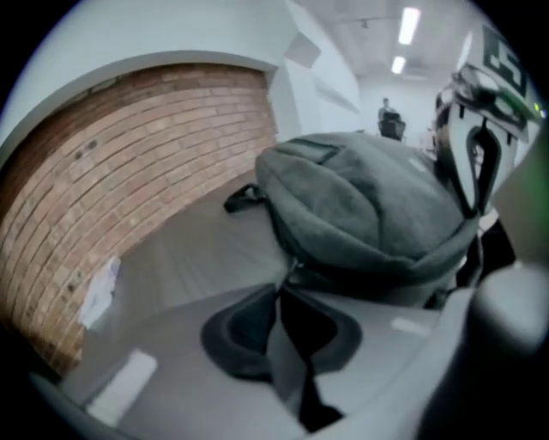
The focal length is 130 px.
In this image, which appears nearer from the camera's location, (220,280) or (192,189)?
(220,280)

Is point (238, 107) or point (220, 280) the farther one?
point (238, 107)

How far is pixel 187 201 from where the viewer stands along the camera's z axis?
52.5 cm

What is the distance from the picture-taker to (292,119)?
2.494 ft

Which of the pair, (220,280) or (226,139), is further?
(226,139)

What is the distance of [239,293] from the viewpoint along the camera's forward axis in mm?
161

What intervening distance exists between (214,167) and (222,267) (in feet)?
1.858

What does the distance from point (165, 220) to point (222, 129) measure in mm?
529

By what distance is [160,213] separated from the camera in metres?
0.443

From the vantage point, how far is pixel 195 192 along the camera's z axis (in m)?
0.546

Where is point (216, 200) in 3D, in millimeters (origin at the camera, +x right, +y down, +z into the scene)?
(-228, -78, 477)

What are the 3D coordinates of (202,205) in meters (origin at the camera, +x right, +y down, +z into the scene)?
(-0.294, -0.060, 0.479)

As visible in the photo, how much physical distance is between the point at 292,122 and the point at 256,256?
95.4 centimetres

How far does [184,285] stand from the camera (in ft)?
0.613

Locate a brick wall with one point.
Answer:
[129, 163]

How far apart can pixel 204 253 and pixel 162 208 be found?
40.3 cm

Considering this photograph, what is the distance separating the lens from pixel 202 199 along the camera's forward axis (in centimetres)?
53.7

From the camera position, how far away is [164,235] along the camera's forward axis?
0.367 m
